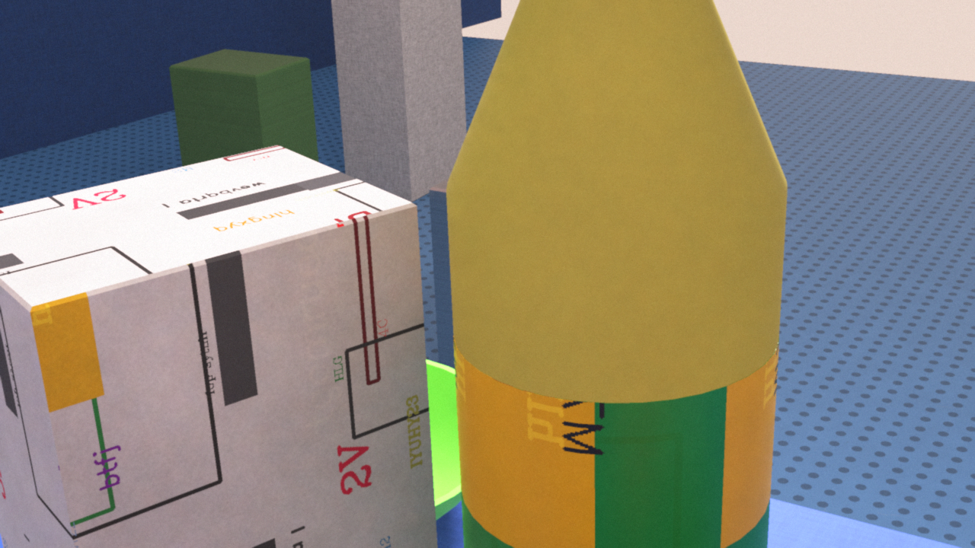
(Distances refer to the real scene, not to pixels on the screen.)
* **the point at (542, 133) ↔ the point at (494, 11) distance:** 528.8 cm
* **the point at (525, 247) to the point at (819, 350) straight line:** 221.3 cm
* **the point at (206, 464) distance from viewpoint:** 27.8 cm
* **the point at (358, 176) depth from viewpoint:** 330.4 cm
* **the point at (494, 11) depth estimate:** 542.9 cm
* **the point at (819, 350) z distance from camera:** 237.8 cm
